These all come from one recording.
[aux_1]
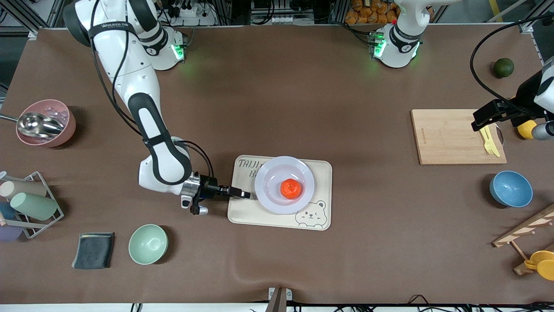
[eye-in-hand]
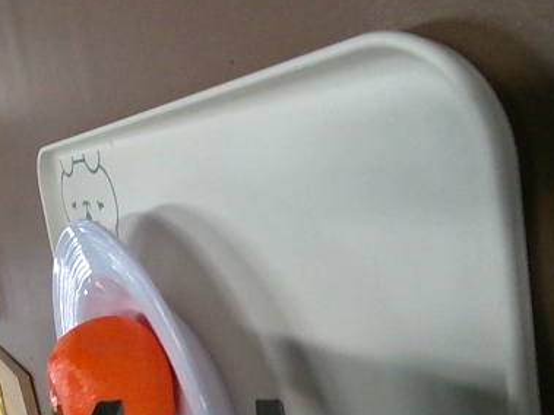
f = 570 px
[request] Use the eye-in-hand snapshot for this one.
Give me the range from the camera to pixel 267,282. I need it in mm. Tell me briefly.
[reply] Depth: 213mm.
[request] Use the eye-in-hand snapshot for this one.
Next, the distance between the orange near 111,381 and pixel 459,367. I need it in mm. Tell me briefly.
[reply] Straight line: 159mm.
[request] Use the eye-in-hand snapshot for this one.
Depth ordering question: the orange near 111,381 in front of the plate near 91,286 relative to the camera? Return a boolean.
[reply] true
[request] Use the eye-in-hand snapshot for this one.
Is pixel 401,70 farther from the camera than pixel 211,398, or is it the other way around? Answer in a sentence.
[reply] The more distant is pixel 211,398.
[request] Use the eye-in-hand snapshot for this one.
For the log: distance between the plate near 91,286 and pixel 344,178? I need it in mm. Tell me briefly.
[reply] Roughly 174mm.
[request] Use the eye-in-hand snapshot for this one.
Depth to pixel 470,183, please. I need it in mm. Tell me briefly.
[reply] Somewhere near 134mm.
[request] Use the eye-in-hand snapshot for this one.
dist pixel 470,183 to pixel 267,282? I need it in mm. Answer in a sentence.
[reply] The distance is about 99mm.
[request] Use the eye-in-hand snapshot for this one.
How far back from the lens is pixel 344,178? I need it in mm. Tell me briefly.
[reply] Somewhere near 168mm.
